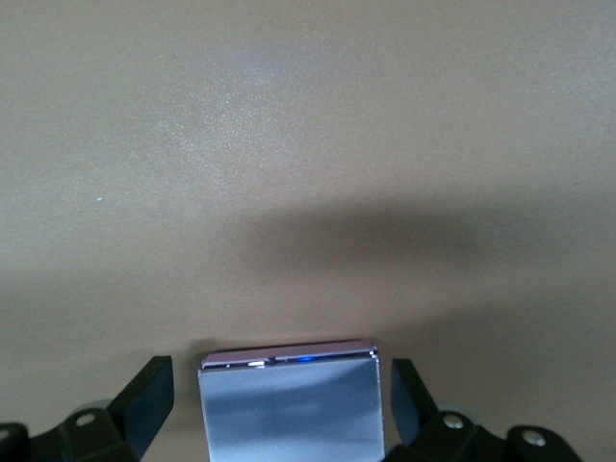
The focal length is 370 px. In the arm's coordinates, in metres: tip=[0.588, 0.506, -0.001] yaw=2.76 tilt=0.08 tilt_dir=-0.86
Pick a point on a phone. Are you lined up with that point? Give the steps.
Phone: at (302, 403)
Going straight down, the gripper lands at: (285, 368)
Offset right in the image ≈ 0.008 m
Offset up in the image ≈ -0.009 m
Image right, in the arm's axes = (cos(yaw), sin(yaw)) = (cos(2.76), sin(2.76)) = (-0.928, 0.372)
Image up, in the arm's axes = (-sin(yaw), cos(yaw)) = (-0.372, -0.928)
Move = offset right · image right + offset up · image up = 0.008 · (-0.928, 0.372) + (-0.009) · (-0.372, -0.928) = (-0.004, 0.011) m
New position = tip + move = (0.588, 0.506) + (-0.004, 0.011) = (0.584, 0.517) m
Distance to move = √((-0.004)² + 0.011²) = 0.012 m
Lined up (within 0.02 m)? 0.012 < 0.02, so yes
